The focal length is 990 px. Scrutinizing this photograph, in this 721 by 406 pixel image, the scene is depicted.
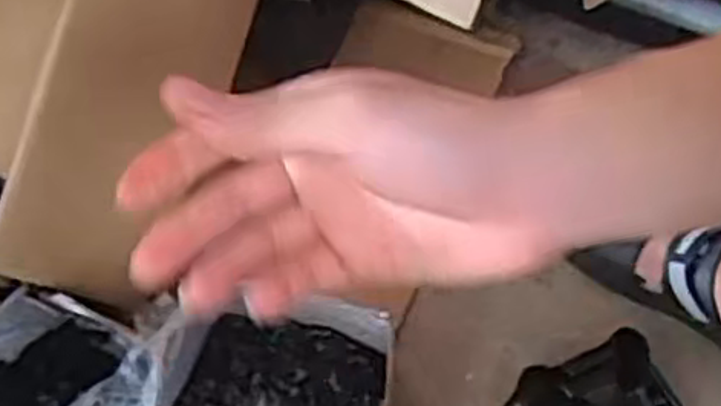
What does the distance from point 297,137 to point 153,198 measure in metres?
0.077

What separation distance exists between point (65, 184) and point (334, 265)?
1.204 ft

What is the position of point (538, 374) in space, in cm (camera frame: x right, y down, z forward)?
(12.8, 12.3, 69.7)

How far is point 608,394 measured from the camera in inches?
27.20

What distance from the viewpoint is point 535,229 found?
0.349 metres

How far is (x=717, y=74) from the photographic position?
353 millimetres

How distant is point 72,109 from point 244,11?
0.152m

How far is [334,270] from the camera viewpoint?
0.386 meters

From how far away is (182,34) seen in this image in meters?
0.742

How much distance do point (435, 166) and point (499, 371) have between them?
43.6cm

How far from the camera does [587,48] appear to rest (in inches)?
33.99

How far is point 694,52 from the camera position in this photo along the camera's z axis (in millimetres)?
357

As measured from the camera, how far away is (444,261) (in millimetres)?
370

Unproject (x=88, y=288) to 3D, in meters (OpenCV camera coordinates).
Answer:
(-0.191, 0.061, 0.712)

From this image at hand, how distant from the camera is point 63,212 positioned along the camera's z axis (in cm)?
69.6

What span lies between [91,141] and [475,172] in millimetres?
439

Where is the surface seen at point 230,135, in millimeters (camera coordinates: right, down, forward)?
(-42, -21, 328)

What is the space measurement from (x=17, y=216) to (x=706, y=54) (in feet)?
1.582
